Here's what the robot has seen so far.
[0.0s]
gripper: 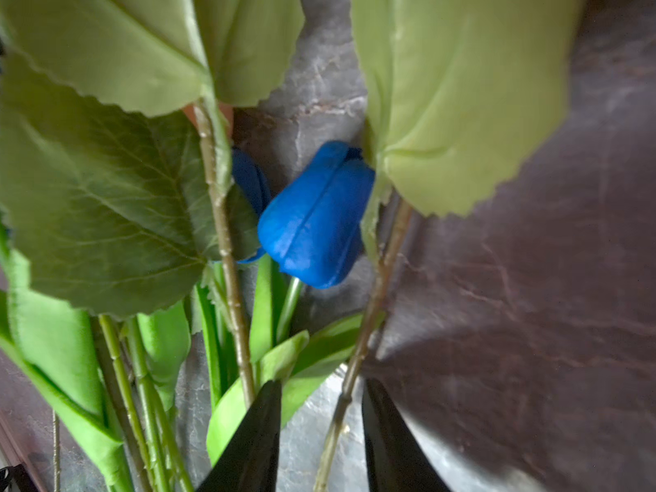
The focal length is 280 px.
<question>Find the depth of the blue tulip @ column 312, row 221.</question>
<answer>80mm</answer>
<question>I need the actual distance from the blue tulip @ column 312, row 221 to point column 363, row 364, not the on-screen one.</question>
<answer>59mm</answer>
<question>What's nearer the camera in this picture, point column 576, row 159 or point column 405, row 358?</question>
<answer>Point column 576, row 159</answer>
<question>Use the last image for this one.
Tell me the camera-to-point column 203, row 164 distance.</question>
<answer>85mm</answer>
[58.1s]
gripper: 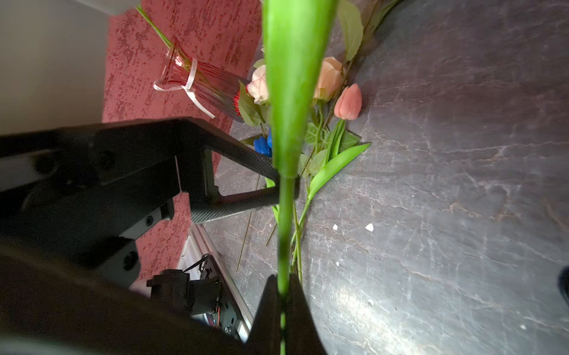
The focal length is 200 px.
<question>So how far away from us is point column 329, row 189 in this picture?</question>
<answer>299mm</answer>
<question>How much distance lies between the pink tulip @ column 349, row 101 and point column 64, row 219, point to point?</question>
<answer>281mm</answer>
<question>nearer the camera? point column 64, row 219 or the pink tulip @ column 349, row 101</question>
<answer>Point column 64, row 219</answer>
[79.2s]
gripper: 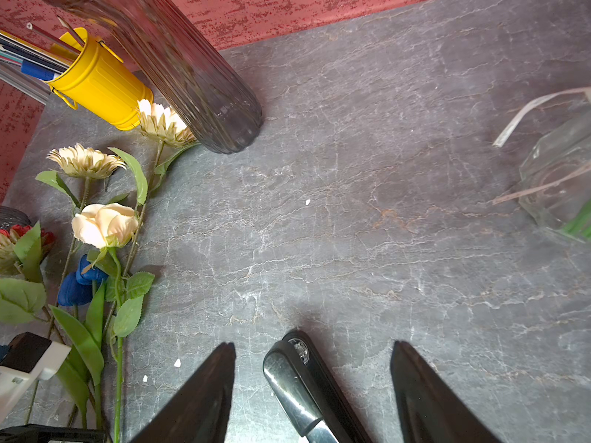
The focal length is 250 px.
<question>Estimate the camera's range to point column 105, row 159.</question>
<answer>415mm</answer>
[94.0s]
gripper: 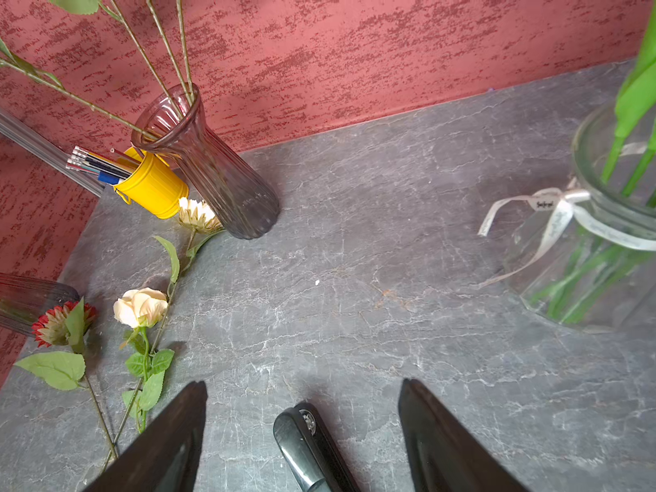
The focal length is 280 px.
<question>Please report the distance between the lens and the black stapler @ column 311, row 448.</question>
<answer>258mm</answer>
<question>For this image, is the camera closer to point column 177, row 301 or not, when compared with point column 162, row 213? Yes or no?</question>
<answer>Yes</answer>
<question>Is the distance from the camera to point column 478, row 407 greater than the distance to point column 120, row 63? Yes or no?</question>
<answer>No</answer>
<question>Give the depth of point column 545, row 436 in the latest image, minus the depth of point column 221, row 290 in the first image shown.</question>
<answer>169mm</answer>
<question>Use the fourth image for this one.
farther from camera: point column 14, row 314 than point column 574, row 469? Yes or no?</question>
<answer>Yes</answer>
